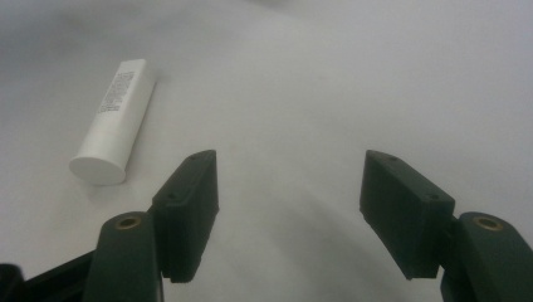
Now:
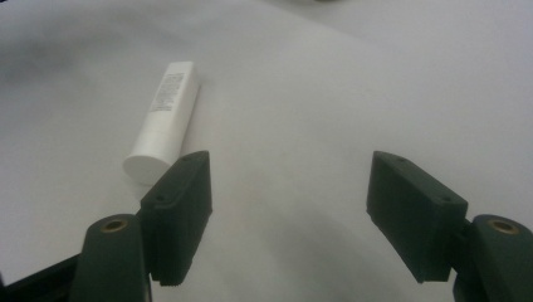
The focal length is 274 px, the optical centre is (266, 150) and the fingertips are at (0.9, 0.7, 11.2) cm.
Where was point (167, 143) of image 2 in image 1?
[114, 144]
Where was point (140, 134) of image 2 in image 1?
[87, 134]
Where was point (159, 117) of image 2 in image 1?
[107, 118]
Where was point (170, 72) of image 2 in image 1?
[121, 71]
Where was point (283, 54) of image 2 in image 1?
[239, 46]
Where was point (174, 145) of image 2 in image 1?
[122, 146]
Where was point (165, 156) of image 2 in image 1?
[112, 157]
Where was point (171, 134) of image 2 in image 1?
[119, 134]
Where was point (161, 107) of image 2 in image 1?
[110, 107]
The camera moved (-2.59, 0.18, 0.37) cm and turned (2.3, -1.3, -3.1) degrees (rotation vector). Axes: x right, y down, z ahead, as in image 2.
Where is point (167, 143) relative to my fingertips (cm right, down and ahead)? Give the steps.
Same point in image 1: (114, 144)
Lens distortion: small
Corrected for the turn = (114, 144) rotated by (-2.3, 1.3, 3.1) degrees = (122, 147)
Parallax in x = 122 - 167 = -45 px
Pixels from centre = 122 - 266 = -144 px
Depth = (focal length · move right - pixels from centre · move ahead) / parallax = (274 · (-2.59) - (-144) · 0.37) / (-45) = (-709.66 - (-53.28)) / (-45) = -656.38 / (-45) = 14.6 cm
Right of the camera = (x - centre x) · depth / focal length = (167 - 266) · 14.6 / 274 = -5.3 cm
Down from the camera = (y - centre y) · depth / focal length = (143 - 150) · 14.6 / 274 = -0.4 cm
From the fingertips = (right, down, depth) - fingertips = (-5.3, -0.4, 14.6) - (0.9, 0.7, 11.2) = (-6.2, -1.1, 3.4) cm
Between the fingers? no
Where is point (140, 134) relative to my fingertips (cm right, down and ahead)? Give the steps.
Same point in image 1: (87, 134)
Lens distortion: small
Corrected for the turn = (87, 134) rotated by (-2.3, 1.3, 3.1) degrees = (97, 136)
Parallax in x = 97 - 140 = -43 px
Pixels from centre = 97 - 266 = -169 px
Depth = (focal length · move right - pixels from centre · move ahead) / parallax = (274 · (-2.59) - (-169) · 0.37) / (-43) = (-709.66 - (-62.53)) / (-43) = -647.13 / (-43) = 15.0 cm
Right of the camera = (x - centre x) · depth / focal length = (140 - 266) · 15.0 / 274 = -6.9 cm
Down from the camera = (y - centre y) · depth / focal length = (134 - 150) · 15.0 / 274 = -0.9 cm
From the fingertips = (right, down, depth) - fingertips = (-6.9, -0.9, 15.0) - (0.9, 0.7, 11.2) = (-7.8, -1.6, 3.8) cm
Between the fingers? no
